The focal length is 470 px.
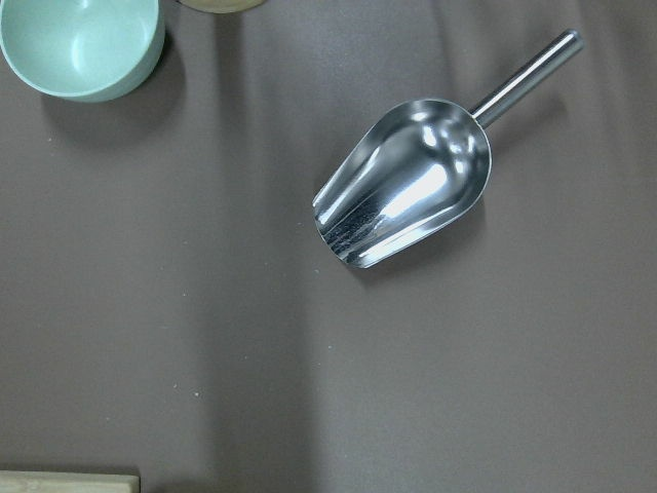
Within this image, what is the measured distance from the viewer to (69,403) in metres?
0.401

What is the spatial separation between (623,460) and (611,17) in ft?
1.164

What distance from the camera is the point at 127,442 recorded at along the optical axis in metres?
0.394

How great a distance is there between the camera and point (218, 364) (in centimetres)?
39.4

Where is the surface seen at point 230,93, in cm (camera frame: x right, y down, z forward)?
(-8.7, -13.2, 41.5)

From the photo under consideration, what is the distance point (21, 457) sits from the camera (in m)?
0.401

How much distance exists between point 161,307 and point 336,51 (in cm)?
26.5

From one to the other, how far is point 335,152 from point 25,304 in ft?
0.985

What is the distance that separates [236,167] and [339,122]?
96mm

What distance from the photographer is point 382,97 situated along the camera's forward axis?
40.3 centimetres

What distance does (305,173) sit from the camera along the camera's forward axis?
1.322 feet

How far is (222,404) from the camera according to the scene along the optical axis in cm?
39.0

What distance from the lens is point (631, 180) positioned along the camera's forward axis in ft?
1.242

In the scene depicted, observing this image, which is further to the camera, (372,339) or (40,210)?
(40,210)

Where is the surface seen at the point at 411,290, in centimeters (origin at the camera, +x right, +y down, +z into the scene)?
(6.6, 3.7, 38.6)

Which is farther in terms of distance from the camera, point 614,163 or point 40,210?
point 40,210

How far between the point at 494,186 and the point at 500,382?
0.157 metres

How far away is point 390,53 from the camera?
0.406m

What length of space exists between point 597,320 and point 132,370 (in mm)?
379

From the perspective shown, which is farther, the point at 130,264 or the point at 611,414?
the point at 130,264

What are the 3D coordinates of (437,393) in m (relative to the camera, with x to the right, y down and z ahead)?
(0.086, 0.118, 0.376)
